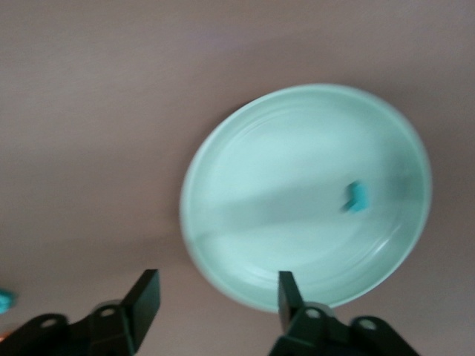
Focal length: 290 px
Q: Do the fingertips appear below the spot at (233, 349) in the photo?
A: no
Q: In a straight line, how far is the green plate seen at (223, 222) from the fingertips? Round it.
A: roughly 9cm
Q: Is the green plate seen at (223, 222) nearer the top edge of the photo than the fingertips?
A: yes
